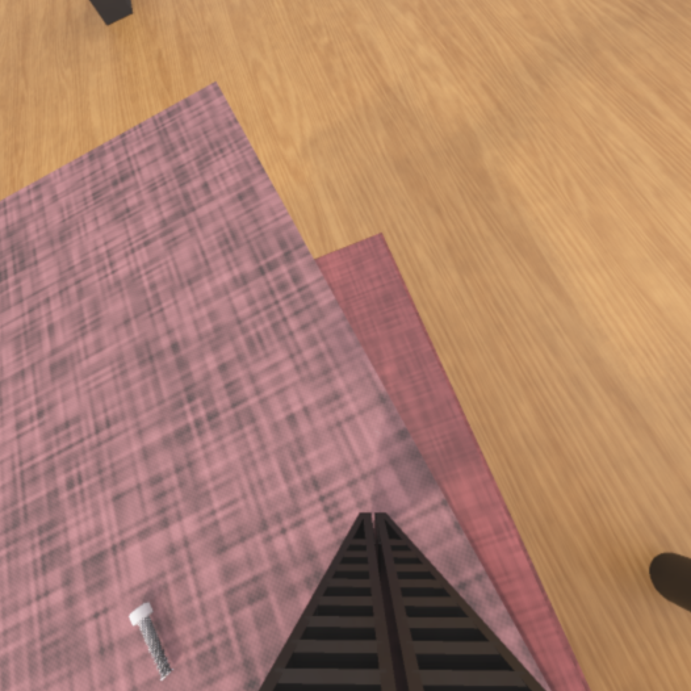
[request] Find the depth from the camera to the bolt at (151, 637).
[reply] 13.4 cm
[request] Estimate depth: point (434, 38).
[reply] 127.5 cm
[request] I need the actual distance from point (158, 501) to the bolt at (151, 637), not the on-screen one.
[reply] 5.3 cm
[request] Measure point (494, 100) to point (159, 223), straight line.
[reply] 130.9 cm
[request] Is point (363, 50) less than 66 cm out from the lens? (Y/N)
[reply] N
